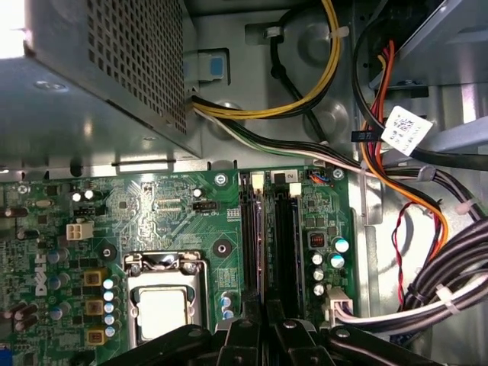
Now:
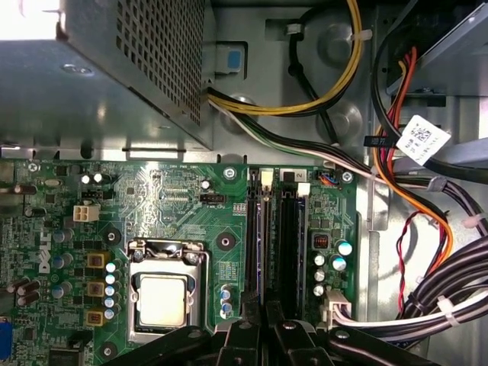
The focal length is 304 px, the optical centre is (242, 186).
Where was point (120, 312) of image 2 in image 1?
[121, 328]
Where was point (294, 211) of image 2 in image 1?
[288, 212]
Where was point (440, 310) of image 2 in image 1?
[439, 299]
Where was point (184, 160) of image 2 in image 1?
[175, 170]
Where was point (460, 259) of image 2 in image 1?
[456, 246]
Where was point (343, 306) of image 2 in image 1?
[344, 303]
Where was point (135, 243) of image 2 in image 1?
[131, 257]
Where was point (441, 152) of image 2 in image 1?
[426, 141]
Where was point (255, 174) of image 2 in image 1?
[246, 178]
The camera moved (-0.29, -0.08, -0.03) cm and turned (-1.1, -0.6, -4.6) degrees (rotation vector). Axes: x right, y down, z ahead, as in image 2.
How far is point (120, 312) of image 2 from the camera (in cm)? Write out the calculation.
In image 1: (121, 328)
Lens distortion: small
With the camera's turn undone = (121, 328) rotated by (1.1, 0.6, 4.6) degrees = (115, 311)
Shift in x = 115 − 120 = -5 px, too small to triangulate
Depth ≈ 19.3 cm
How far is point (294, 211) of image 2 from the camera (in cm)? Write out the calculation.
In image 1: (288, 212)
Lens distortion: small
With the camera's turn undone = (288, 212) rotated by (1.1, 0.6, 4.6) degrees = (289, 210)
Shift in x = 289 − 294 = -5 px, too small to triangulate
Depth ≈ 17.9 cm
